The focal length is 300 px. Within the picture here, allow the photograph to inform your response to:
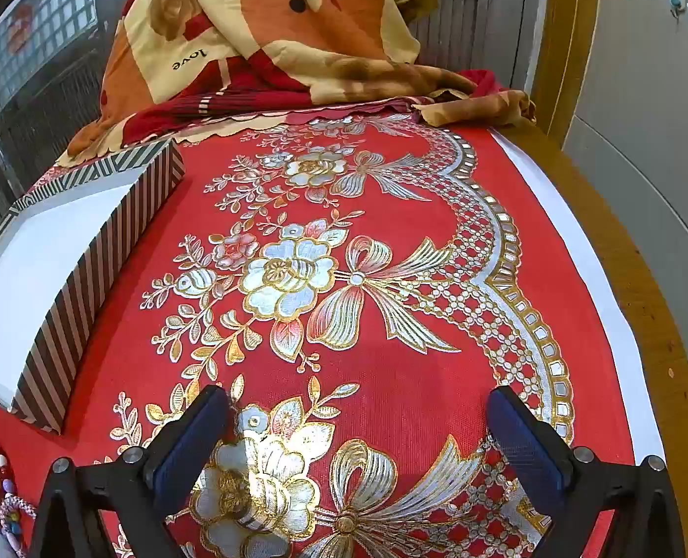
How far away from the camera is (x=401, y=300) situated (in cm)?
14.1

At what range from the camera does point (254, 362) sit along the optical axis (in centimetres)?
12.2

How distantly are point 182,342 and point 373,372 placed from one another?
0.09 meters

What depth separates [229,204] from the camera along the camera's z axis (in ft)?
0.65

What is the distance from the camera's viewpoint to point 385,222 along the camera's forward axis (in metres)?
0.18

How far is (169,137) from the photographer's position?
30.2cm

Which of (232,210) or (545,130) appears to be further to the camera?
(545,130)

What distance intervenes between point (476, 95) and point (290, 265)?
1.047 feet

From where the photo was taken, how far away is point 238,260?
162 millimetres

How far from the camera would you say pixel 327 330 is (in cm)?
13.2

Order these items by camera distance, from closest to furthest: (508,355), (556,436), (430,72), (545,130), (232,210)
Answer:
(556,436)
(508,355)
(232,210)
(430,72)
(545,130)

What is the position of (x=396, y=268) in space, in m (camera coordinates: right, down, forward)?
(0.027, -0.005, 0.153)

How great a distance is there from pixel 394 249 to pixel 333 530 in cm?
13.6

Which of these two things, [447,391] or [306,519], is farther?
[447,391]

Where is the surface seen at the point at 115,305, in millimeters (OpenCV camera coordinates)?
(-139, 13, 146)

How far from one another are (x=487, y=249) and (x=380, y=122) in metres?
0.19

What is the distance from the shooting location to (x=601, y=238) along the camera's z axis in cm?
16.6

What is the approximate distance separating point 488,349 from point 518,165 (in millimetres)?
197

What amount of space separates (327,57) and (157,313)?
0.33 metres

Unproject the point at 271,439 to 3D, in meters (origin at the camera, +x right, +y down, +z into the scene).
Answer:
(-0.028, 0.060, 0.101)

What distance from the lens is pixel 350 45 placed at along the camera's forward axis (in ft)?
1.06

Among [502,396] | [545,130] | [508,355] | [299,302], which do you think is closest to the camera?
[502,396]

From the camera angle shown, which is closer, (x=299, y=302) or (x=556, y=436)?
(x=556, y=436)
